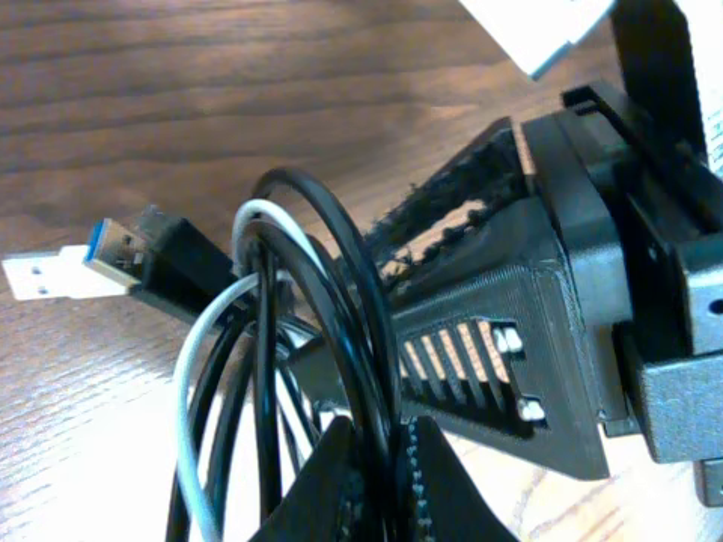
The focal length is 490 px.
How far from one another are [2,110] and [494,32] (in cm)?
17.8

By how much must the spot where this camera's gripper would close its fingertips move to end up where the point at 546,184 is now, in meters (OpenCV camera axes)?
(0.033, -0.051, 0.000)

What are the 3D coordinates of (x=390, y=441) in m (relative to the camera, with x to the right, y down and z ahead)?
(0.005, 0.030, 0.085)

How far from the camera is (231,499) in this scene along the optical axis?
0.205 metres

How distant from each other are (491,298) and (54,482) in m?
0.177

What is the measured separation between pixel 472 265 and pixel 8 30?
7.49 inches

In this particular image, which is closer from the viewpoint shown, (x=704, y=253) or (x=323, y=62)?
(x=704, y=253)

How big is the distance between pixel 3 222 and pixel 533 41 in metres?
0.183

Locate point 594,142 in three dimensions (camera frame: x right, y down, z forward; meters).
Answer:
(0.050, -0.028, 0.102)

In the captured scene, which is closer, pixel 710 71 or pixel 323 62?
pixel 710 71

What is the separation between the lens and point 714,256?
2.59 inches

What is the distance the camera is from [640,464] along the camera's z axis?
31.0 centimetres

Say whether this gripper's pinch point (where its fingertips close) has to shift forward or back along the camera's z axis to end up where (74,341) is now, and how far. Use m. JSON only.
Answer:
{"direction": "forward", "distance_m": 0.090}

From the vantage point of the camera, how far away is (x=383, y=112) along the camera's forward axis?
0.789 ft

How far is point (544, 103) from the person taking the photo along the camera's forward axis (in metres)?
0.285

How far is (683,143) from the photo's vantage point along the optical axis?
8.8 cm

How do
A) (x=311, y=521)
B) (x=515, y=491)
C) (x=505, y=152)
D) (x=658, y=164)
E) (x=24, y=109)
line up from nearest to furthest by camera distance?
(x=311, y=521)
(x=658, y=164)
(x=505, y=152)
(x=24, y=109)
(x=515, y=491)

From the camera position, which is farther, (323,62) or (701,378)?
(323,62)

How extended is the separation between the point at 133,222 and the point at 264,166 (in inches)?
2.27

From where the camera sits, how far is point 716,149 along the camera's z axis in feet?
0.268

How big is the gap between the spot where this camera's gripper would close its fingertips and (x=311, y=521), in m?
0.038

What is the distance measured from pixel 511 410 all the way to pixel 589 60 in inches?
10.80

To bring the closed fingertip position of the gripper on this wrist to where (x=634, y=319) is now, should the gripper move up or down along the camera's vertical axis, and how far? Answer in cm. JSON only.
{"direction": "up", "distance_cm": 2.5}

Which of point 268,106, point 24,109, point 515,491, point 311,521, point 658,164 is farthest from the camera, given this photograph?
point 515,491

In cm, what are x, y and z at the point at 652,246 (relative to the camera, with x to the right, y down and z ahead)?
(4.7, -0.4, 7.7)

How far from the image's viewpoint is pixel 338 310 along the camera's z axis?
0.092 meters

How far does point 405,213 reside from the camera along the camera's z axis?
151 mm
